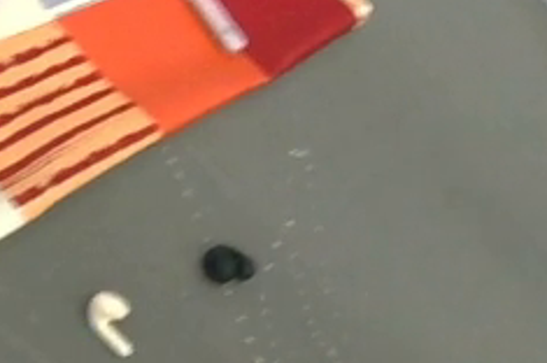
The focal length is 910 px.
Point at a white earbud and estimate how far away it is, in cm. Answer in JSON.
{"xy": [110, 310], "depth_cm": 42.4}
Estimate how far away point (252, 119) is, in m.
0.528
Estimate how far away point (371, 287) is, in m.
0.527
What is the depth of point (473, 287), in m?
0.571
